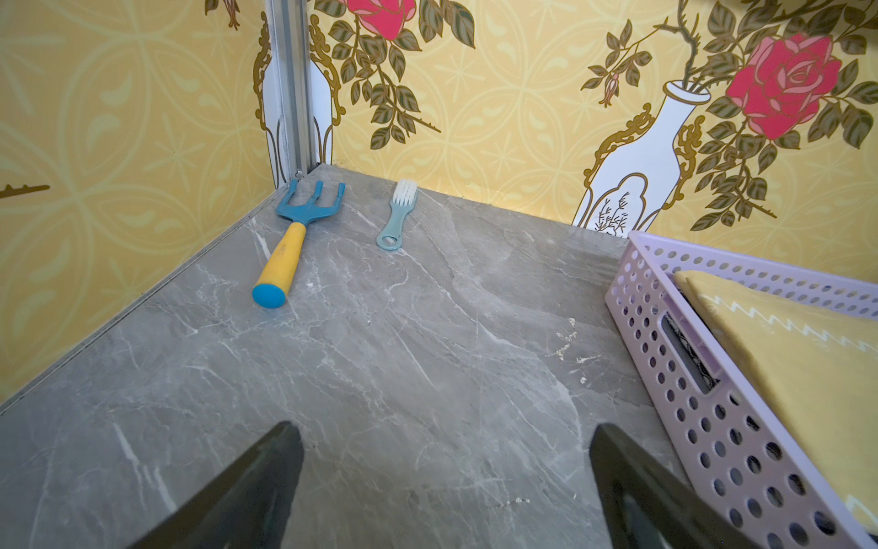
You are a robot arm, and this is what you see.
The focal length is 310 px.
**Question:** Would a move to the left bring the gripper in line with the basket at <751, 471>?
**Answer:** no

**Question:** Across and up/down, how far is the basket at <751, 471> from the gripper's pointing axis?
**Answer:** right by 17.5 centimetres / down by 8.7 centimetres

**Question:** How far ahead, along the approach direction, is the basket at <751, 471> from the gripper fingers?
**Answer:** approx. 4.3 centimetres

